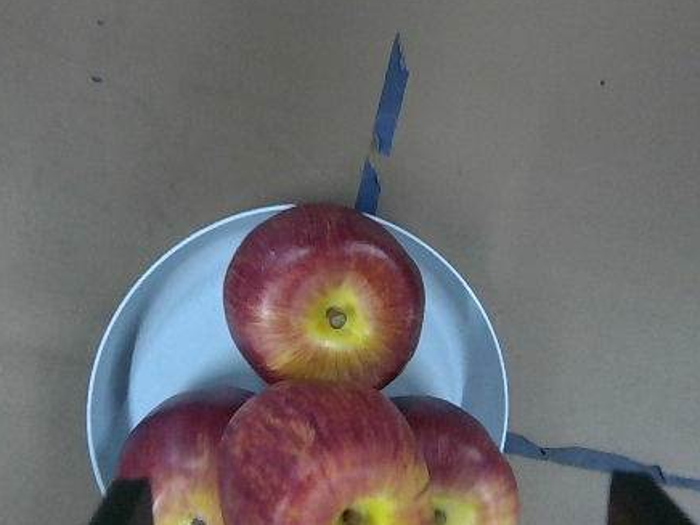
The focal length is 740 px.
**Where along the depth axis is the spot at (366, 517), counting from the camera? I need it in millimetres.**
222 millimetres

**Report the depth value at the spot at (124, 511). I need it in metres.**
0.131 metres

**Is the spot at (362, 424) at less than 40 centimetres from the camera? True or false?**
true

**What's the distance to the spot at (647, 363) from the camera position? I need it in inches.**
14.4 inches

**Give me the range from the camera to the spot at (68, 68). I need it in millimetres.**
311 millimetres

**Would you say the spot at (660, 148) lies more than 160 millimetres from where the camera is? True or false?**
true

